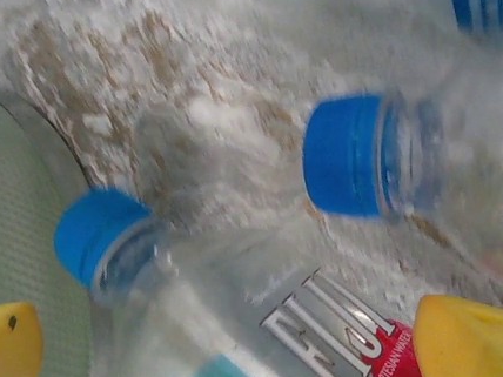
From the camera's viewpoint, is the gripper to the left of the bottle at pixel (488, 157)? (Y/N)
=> Y
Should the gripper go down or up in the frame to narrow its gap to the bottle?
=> up
